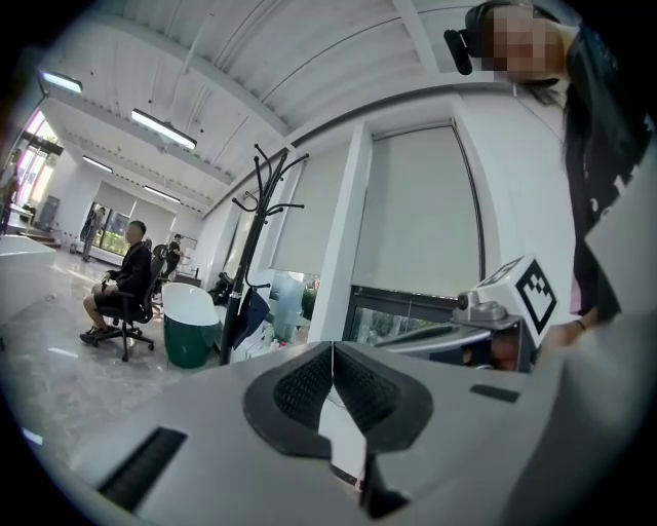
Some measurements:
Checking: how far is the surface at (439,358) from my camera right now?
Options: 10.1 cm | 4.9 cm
10.1 cm
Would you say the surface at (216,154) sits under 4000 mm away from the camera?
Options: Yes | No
Yes
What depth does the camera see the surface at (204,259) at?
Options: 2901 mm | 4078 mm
2901 mm
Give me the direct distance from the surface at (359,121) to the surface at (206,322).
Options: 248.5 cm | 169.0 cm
248.5 cm
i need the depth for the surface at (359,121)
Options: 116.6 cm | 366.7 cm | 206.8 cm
116.6 cm
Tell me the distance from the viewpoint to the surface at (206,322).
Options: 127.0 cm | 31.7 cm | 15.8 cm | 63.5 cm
127.0 cm
